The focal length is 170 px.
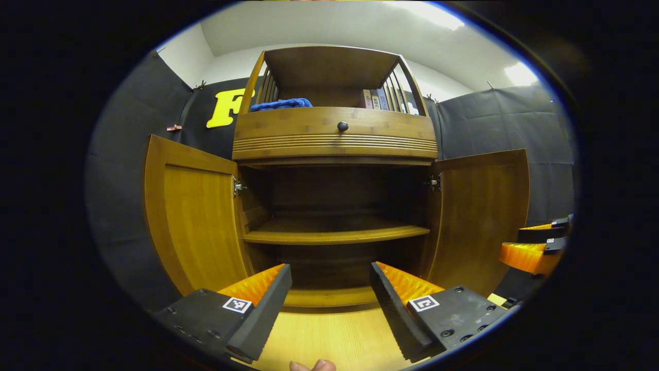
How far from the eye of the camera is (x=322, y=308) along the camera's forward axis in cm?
42.0

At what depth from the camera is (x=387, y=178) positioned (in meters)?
0.78

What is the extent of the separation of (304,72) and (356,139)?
23.98 inches

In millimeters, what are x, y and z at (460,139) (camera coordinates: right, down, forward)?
(1026, -430, 935)

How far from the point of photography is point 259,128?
0.38m

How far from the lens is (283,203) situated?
2.501 ft

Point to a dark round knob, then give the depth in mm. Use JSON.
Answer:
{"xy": [342, 125], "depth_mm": 375}

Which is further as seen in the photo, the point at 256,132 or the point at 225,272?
the point at 256,132

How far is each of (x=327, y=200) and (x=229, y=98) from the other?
3.153ft

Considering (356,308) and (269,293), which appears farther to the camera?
(356,308)

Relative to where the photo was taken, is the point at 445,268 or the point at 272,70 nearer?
the point at 445,268

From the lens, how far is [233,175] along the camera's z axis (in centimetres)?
36.2

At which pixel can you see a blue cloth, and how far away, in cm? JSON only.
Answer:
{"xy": [280, 104], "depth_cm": 43.3}

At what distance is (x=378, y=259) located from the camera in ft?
2.45

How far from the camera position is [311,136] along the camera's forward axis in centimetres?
38.8

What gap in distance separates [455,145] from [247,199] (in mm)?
1420

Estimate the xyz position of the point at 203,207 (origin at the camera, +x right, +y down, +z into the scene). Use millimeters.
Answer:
(-219, 40, 223)

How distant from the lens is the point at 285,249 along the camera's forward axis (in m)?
0.75

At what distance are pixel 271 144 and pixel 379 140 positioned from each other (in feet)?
0.90

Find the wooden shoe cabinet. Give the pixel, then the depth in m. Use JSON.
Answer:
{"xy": [334, 149], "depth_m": 0.389}
